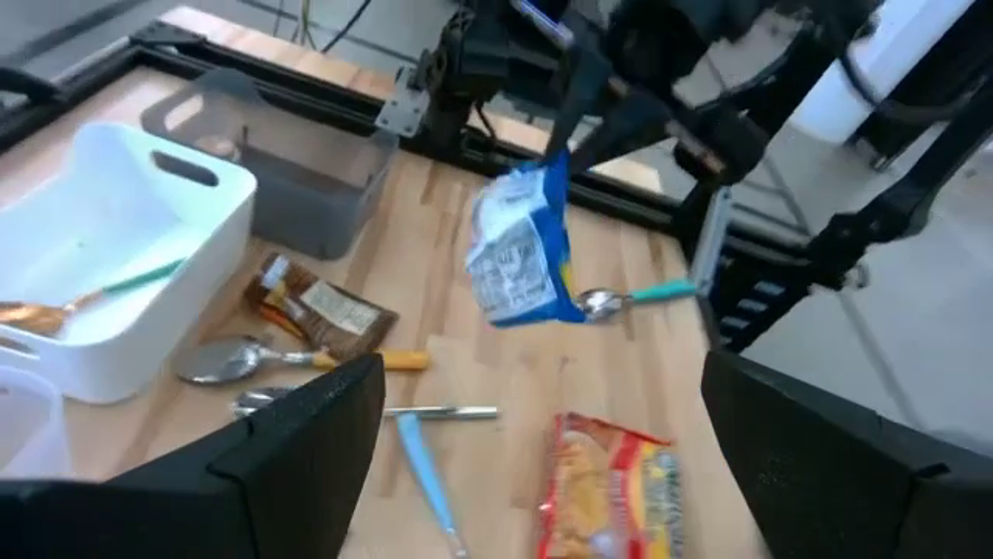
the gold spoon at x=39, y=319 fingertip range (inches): 16.0
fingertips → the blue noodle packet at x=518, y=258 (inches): 7.7
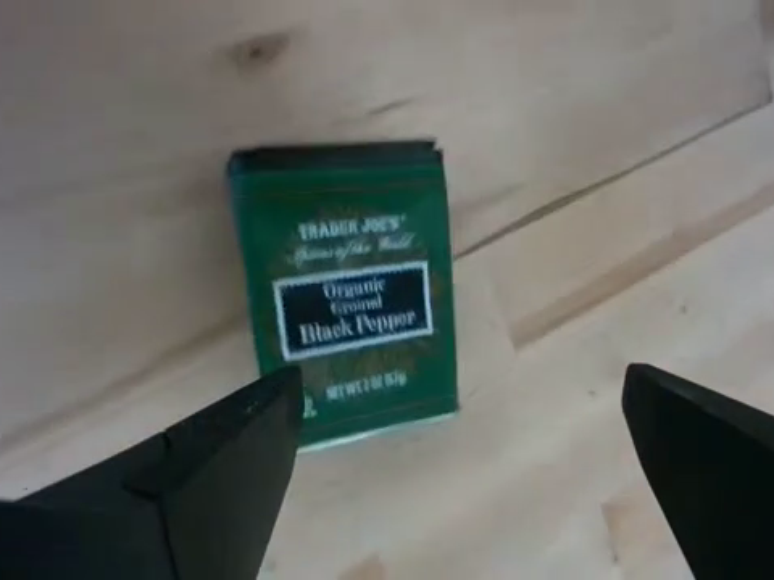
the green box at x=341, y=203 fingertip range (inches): 2.3
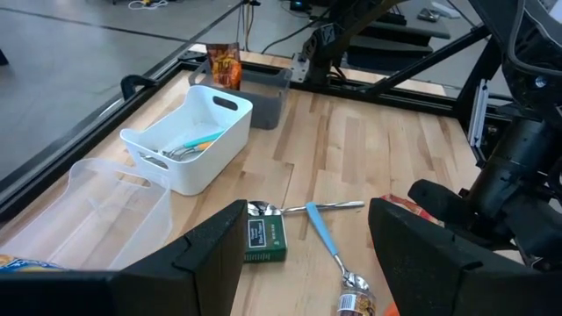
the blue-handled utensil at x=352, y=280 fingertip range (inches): 11.6
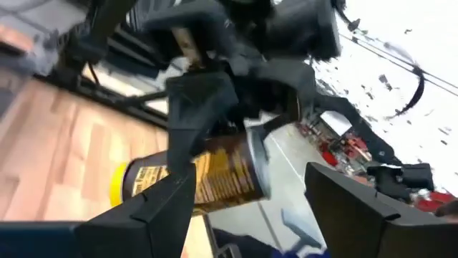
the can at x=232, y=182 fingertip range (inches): 1.5
